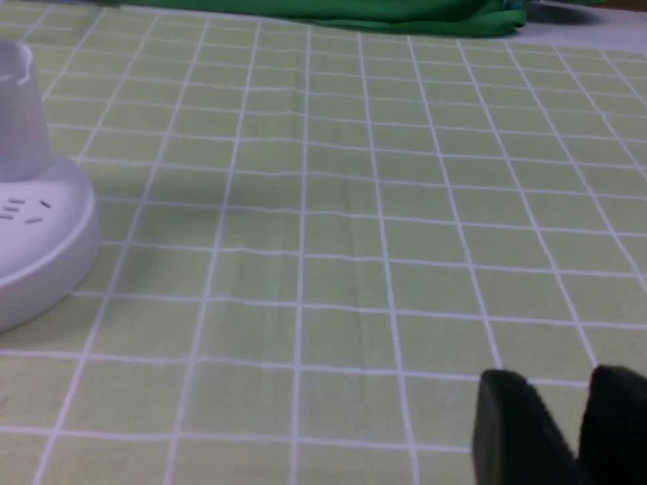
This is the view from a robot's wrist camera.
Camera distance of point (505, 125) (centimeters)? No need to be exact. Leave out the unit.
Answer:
48
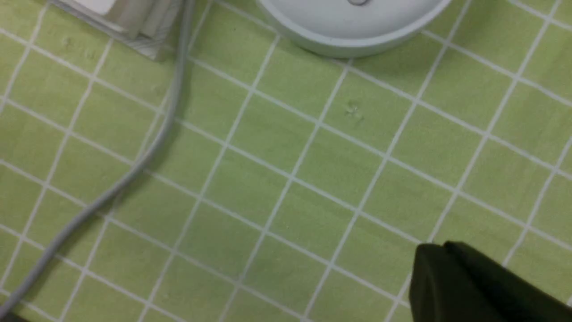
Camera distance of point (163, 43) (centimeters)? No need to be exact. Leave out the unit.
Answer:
26
